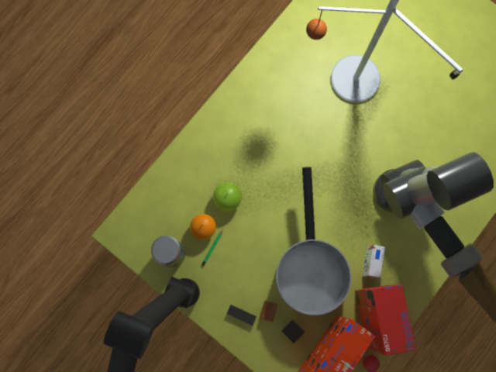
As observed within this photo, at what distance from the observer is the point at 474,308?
7.185 ft

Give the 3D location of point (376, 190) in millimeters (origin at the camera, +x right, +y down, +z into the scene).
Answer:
(312, 10, 1450)

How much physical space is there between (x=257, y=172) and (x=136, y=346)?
717 millimetres

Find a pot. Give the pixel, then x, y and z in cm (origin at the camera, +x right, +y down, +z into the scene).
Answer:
[312, 267], at (15.7, 19.8, 144.5)

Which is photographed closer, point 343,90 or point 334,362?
point 334,362

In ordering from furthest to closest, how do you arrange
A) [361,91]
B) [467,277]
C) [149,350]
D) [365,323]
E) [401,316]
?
[149,350]
[361,91]
[365,323]
[401,316]
[467,277]

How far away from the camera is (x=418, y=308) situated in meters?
1.432

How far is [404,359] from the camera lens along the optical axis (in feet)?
7.078

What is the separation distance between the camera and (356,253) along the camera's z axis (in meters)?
1.455

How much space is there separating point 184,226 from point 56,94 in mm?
1147

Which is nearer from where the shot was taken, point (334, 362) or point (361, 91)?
point (334, 362)

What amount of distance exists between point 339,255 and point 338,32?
0.586 metres

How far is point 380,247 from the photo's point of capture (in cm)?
137.8

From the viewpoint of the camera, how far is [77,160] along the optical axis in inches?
90.14

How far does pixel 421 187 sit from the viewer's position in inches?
44.77

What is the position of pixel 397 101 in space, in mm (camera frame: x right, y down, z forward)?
(383, -217, 1525)

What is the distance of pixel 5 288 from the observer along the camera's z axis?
7.225 ft

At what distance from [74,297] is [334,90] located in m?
1.274
